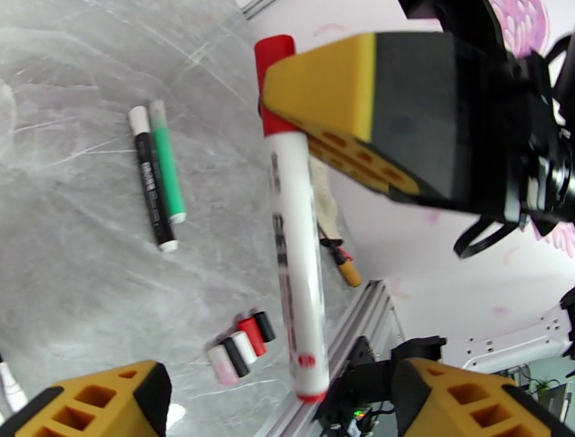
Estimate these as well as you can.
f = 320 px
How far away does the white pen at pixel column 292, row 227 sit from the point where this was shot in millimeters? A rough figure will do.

107 mm

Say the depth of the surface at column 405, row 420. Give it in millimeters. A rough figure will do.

76 mm

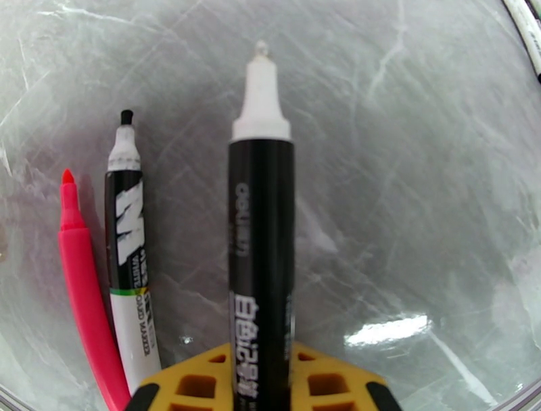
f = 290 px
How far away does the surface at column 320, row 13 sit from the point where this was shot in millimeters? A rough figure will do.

102 mm

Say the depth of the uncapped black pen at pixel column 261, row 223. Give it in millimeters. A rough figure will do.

54 mm

